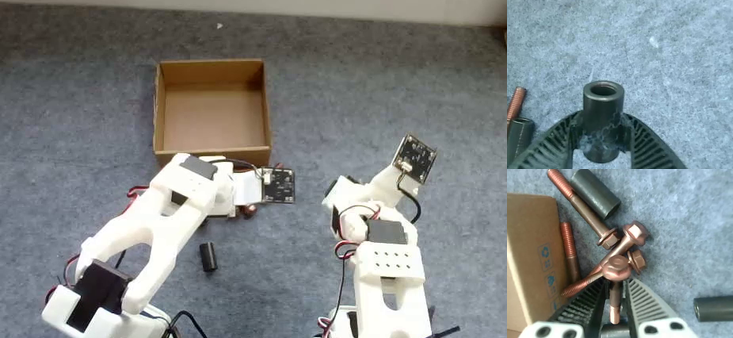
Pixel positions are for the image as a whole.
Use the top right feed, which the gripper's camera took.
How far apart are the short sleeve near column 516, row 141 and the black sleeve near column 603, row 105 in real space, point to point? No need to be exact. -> ~115 mm
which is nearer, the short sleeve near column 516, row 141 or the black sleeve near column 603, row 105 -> The black sleeve
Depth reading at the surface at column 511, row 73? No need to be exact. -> ~208 mm
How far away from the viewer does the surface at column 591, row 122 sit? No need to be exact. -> ~108 mm
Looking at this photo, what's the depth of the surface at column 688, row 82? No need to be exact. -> ~167 mm
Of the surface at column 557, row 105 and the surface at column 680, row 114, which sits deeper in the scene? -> The surface at column 557, row 105
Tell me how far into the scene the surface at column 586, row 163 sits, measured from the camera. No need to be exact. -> ~182 mm
